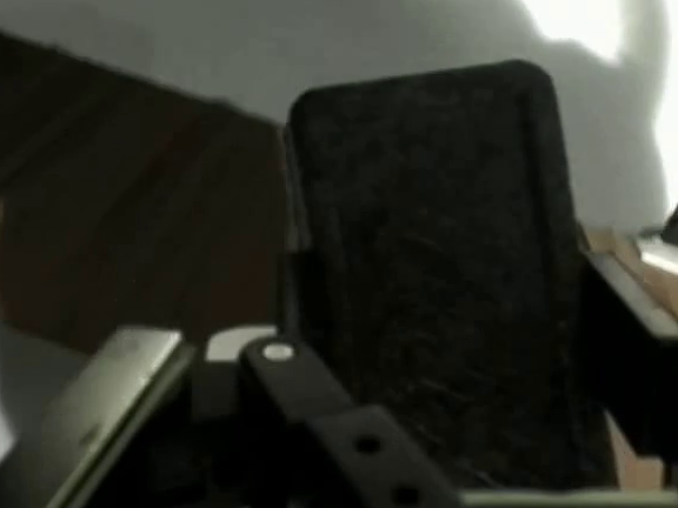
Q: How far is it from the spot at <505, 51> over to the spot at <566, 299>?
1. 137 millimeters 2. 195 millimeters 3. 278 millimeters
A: 1.
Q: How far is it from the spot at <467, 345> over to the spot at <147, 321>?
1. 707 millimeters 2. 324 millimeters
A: 2.
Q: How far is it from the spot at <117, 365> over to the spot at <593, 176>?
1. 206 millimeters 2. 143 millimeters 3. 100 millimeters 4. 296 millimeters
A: 1.
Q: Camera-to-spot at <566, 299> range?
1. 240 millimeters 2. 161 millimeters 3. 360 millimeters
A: 2.
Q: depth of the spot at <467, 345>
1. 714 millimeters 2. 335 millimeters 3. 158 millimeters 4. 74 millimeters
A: 3.
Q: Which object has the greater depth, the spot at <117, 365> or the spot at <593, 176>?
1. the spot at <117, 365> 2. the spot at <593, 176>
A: 2.
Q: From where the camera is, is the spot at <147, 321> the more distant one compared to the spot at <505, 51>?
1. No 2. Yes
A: 2.
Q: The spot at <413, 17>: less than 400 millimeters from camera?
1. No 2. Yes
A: 2.
